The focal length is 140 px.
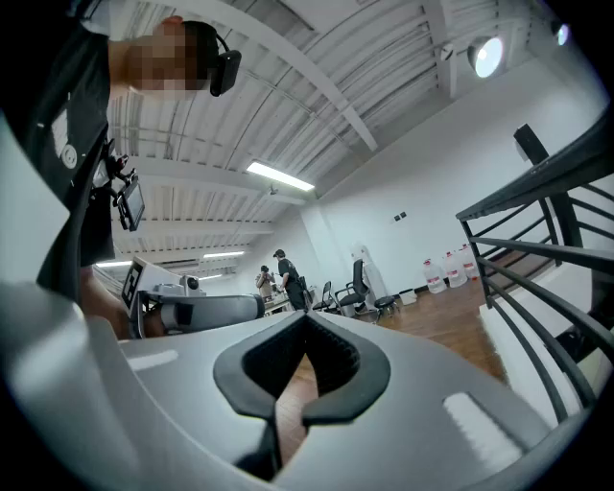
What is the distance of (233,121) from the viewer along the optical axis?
122.3cm

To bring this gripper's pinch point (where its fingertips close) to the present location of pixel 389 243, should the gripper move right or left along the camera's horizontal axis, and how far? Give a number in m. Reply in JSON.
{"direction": "right", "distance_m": 1.306}

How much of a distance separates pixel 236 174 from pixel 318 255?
199.8cm

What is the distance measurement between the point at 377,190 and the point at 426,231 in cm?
99.4

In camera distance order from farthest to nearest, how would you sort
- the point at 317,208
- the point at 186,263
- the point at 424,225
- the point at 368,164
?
the point at 186,263 > the point at 317,208 > the point at 368,164 > the point at 424,225

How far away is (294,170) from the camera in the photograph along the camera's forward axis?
239.4 centimetres

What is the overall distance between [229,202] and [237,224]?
0.76 meters

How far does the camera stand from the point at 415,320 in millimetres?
1132

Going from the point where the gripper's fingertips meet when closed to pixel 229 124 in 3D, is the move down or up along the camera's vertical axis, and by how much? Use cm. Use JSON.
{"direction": "up", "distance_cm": 137.6}

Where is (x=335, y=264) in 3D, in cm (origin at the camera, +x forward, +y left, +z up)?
(258.6, -48.8, -40.1)

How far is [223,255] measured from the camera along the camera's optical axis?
352.0 centimetres

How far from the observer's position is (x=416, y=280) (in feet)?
6.29

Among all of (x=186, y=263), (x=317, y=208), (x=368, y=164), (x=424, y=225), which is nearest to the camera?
(x=424, y=225)

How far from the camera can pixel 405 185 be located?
1894mm

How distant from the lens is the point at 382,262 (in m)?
2.22

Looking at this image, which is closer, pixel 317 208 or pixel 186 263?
pixel 317 208

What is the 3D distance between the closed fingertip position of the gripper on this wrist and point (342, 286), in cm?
260.3

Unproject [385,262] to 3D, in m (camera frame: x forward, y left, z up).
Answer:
(2.193, -1.253, -0.329)

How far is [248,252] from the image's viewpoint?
13.172 feet

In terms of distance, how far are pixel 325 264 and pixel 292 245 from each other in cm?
89.2

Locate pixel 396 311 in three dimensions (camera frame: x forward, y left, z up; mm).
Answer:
(1512, -1078, -845)

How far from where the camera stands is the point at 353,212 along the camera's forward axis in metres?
2.42

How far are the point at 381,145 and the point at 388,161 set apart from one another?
1.027 ft

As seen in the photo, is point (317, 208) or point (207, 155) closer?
point (207, 155)

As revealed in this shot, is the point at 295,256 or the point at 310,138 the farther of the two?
the point at 295,256

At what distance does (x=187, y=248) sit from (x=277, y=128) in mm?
3543

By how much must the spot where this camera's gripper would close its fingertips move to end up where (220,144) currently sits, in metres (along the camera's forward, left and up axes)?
(1.300, 1.069, 1.249)
